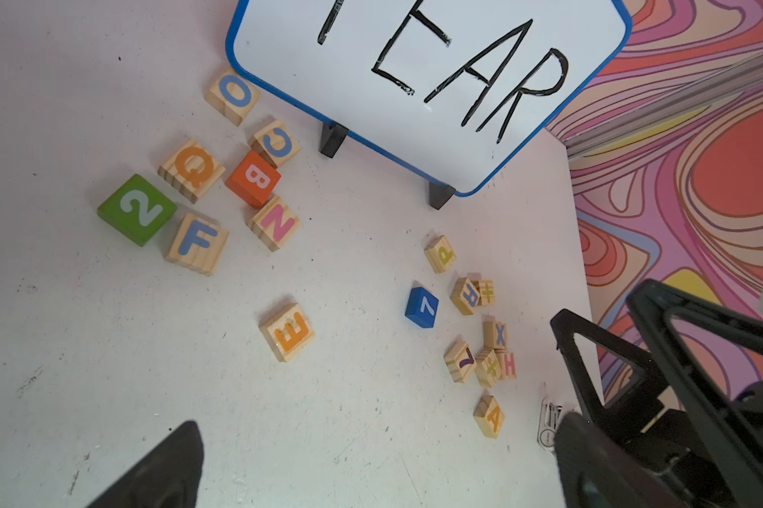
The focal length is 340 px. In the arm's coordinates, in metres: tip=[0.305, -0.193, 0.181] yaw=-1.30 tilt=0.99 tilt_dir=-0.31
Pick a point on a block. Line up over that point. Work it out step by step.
Block: at (489, 416)
Going straight down, the gripper lands at: (197, 395)
Gap right in the picture ≈ 0.300 m
Gap up in the picture ≈ -0.034 m
Picture right, in the arm's axes = (cos(yaw), sin(yaw)) = (cos(-1.30), sin(-1.30)) = (0.267, -0.964)
Picture up, in the arm's axes = (-sin(yaw), cos(yaw)) = (0.964, 0.267)
Move = gap right × picture right + gap up × picture up = 0.300 × (0.267, -0.964) + (-0.034) × (0.964, 0.267) = (0.047, -0.298) m
Target = tip + move = (0.305, -0.193) + (0.047, -0.298) = (0.352, -0.491) m
Distance to move = √(0.047² + (-0.298)²) = 0.302 m
Lined up before the move (within 0.02 m)? 0.302 ≥ 0.02, so no
